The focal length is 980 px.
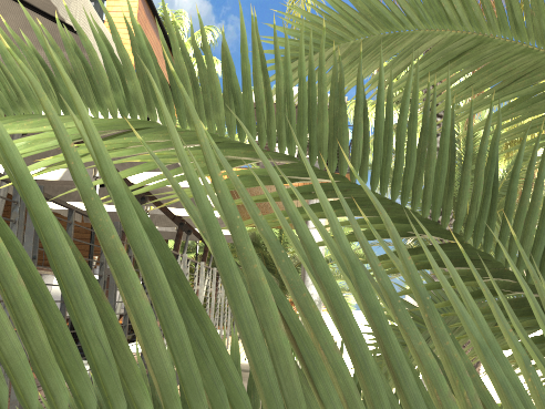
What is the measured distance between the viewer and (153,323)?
629mm

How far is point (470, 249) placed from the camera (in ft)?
4.65

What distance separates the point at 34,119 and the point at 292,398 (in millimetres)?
1103

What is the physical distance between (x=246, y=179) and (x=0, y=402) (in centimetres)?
89

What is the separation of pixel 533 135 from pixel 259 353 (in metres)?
25.0

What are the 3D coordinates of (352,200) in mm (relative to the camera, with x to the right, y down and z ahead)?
(118, -7, 1468)

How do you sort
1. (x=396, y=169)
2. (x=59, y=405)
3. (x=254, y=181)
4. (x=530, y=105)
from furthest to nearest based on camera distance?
(x=530, y=105)
(x=396, y=169)
(x=254, y=181)
(x=59, y=405)

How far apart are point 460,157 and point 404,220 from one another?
17089 millimetres

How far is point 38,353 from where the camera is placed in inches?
23.5

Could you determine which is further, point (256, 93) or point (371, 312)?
point (256, 93)

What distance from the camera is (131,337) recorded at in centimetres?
1205

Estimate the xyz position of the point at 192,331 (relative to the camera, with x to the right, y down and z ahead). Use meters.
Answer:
(-0.05, 0.08, 0.65)

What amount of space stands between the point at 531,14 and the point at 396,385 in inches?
70.6

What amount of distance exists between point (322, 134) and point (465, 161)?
23 centimetres

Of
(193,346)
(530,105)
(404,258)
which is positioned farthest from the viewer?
(530,105)

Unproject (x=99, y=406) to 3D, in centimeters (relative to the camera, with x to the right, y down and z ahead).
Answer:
(-41, 47, 233)

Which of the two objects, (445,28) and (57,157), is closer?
(57,157)

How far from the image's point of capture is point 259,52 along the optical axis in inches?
67.7

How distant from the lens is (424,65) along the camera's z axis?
8.19ft

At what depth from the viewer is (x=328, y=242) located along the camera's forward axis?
826mm

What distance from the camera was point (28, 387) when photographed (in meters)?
0.58

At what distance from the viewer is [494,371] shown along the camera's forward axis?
2.61ft

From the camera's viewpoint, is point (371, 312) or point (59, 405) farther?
point (371, 312)
